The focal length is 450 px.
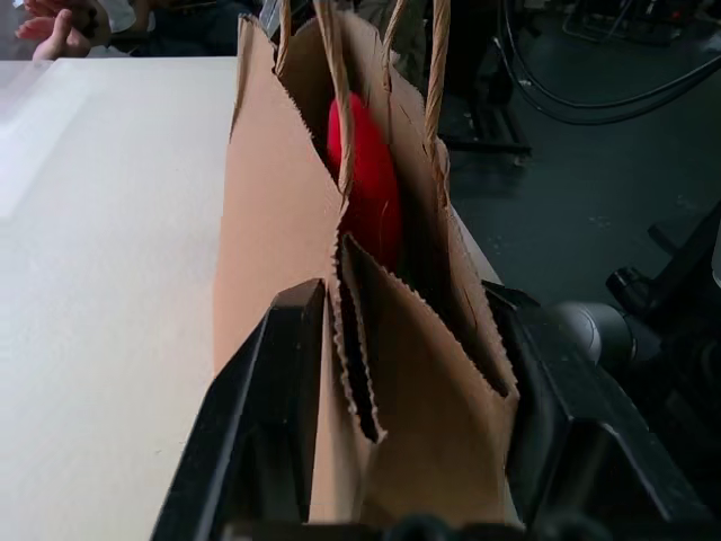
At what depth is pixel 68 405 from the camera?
0.21 metres

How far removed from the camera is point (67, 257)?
0.28m

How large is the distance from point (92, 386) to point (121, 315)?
46mm

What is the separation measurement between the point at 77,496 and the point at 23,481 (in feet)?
0.08

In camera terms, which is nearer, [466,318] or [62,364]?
[466,318]

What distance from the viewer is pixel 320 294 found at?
88mm

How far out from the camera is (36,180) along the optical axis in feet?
1.13

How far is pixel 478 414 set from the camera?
0.226ft

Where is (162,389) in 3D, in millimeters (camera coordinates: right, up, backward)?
(-99, -58, -219)

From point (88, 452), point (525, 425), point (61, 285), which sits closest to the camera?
point (525, 425)

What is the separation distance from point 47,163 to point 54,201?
0.06 metres

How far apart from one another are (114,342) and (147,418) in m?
0.06

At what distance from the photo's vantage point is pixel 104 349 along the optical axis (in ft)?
0.77

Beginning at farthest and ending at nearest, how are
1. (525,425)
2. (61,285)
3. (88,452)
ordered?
1. (61,285)
2. (88,452)
3. (525,425)

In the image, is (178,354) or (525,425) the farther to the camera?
(178,354)

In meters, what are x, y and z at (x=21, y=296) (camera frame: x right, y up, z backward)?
(-0.199, -0.015, -0.257)

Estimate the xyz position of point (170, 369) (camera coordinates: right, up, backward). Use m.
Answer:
(-0.099, -0.050, -0.228)

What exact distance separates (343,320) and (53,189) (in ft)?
1.16

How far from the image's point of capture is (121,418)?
207 mm

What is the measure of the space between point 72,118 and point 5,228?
177 mm

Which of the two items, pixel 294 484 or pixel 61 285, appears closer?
pixel 294 484

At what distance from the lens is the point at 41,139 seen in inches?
15.53

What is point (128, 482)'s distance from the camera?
18.7cm
